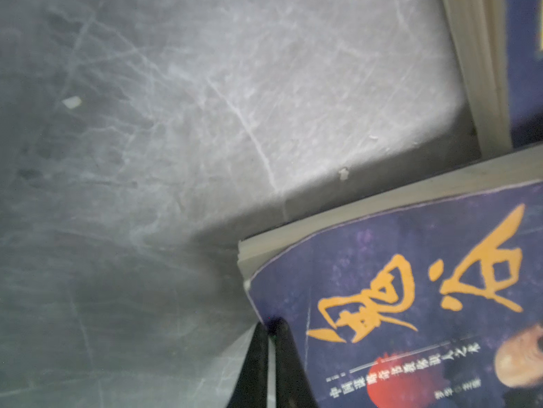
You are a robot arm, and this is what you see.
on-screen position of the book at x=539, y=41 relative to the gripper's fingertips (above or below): above
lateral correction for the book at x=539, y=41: right
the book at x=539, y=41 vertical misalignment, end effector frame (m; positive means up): 0.10
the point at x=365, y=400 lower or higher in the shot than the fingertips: lower
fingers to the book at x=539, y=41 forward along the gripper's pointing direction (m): 0.03
